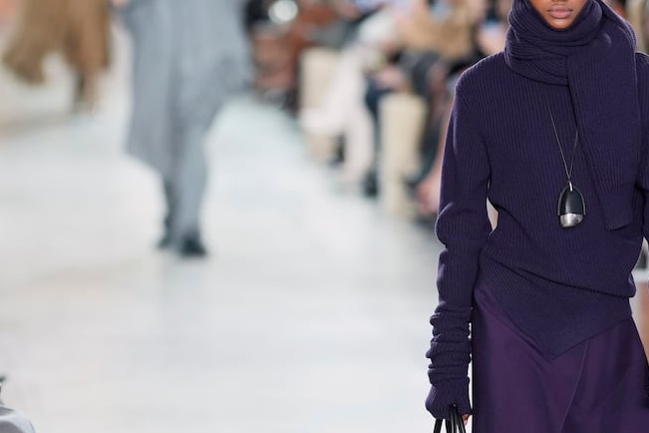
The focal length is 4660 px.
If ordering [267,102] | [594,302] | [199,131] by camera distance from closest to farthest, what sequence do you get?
[594,302] → [199,131] → [267,102]

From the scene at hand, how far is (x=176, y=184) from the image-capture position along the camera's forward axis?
65.2 ft

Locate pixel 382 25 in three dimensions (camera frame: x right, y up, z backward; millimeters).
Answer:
(312, 1031, -25182)

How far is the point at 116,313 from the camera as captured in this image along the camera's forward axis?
17.1m

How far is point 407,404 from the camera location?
549 inches

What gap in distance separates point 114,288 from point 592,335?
1126cm

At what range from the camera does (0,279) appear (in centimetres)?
1851

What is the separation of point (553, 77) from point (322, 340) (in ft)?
30.0

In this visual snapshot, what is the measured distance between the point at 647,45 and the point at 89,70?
16690 mm

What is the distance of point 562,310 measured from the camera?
707 centimetres

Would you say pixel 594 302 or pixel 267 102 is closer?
pixel 594 302

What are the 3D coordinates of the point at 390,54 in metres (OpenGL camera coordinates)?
(0.35, 0.86, -24.85)

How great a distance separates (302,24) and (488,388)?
25.0 metres

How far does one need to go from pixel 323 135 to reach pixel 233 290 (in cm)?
891

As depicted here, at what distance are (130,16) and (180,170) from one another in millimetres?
690

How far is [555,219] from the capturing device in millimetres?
7076

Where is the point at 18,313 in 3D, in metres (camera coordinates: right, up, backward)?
(-1.11, -0.35, -16.99)

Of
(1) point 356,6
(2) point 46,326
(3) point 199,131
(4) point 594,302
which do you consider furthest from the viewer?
(1) point 356,6

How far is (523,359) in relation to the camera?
7.05 meters

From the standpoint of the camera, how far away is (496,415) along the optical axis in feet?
23.2

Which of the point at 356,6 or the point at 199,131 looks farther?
the point at 356,6

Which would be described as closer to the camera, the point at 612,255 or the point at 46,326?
the point at 612,255

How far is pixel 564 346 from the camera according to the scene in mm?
7041
